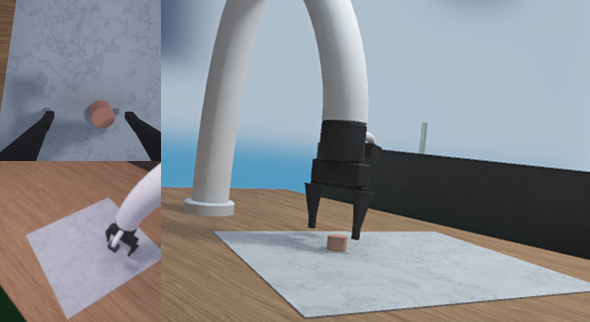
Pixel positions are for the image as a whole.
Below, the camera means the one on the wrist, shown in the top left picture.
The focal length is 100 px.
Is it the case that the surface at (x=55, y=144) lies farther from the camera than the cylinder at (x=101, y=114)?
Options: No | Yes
Yes
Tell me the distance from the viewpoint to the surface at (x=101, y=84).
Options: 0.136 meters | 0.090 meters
0.136 meters
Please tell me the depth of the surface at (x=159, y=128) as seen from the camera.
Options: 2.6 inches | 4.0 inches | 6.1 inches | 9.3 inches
6.1 inches
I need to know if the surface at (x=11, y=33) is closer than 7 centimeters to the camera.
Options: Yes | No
No
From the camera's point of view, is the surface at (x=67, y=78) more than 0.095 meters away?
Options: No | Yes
Yes
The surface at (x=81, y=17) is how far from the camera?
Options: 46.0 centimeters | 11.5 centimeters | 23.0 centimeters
11.5 centimeters
